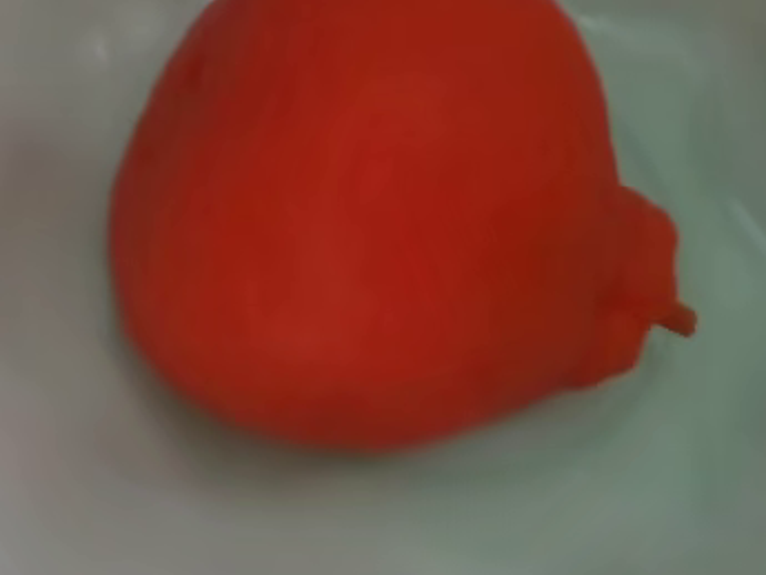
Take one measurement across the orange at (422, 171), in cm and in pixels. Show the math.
Actual size ~ 8.0 cm
Edges: (119, 320), (600, 85)
Size in pixels = sqrt((600 - 119)**2 + (320 - 85)**2) = 535 px
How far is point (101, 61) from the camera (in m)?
0.244
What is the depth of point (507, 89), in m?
0.189
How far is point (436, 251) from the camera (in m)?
0.183
